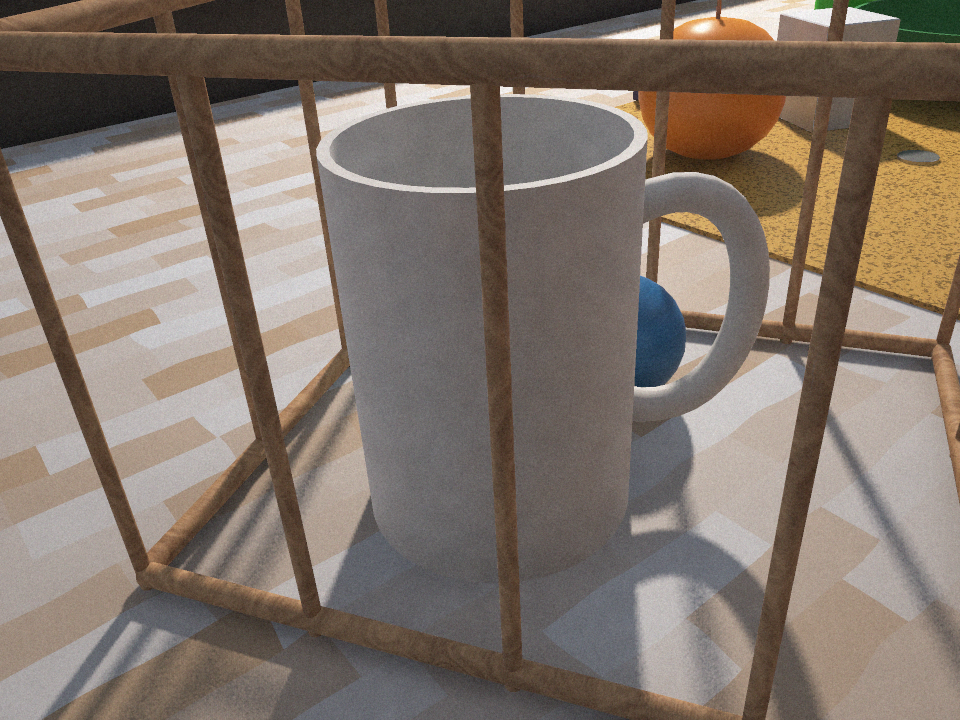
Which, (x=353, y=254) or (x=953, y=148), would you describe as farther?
(x=953, y=148)

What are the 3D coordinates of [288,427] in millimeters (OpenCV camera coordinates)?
(-63, 22, 271)

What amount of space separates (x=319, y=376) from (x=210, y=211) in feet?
0.494

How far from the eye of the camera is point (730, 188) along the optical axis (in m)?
0.203

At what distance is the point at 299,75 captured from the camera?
12.5cm

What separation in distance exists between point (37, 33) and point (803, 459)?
5.73 inches

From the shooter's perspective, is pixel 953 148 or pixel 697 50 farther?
pixel 953 148

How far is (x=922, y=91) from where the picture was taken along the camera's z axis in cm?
9.8

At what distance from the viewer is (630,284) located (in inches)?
7.52

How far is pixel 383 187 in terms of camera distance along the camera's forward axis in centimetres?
16.5

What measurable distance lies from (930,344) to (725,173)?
20.0 centimetres

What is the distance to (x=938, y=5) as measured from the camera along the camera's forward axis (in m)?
0.635

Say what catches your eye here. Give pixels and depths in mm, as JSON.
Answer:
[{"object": "coin", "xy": [918, 157], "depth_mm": 462}]

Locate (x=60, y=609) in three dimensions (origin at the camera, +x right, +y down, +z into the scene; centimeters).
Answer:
(-11.0, 6.5, 21.5)

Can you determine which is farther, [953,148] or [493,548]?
[953,148]

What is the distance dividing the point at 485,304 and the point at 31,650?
15.4 cm

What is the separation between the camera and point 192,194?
488 mm

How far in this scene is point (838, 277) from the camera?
0.372 ft
